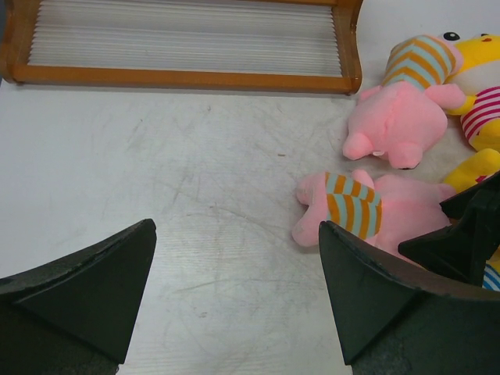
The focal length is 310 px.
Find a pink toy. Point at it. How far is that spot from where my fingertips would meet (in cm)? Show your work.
Where the fingertips would meet: at (238, 226), depth ~ 14.9 cm
Pink toy: at (398, 120), depth ~ 37.4 cm
Forward = object depth - fingertip depth = 37.4 - 14.9 = 22.5 cm
Right of the fingertips ~ 18.9 cm
Down from the fingertips ~ -10.3 cm
Straight-line distance = sqrt(forward**2 + right**2 + down**2) = sqrt(22.5**2 + 18.9**2 + (-10.3)**2) = 31.1 cm
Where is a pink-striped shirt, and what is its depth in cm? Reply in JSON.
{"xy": [485, 111], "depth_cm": 42.2}
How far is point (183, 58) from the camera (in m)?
0.462
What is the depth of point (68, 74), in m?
0.410
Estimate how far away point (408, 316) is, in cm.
6.6
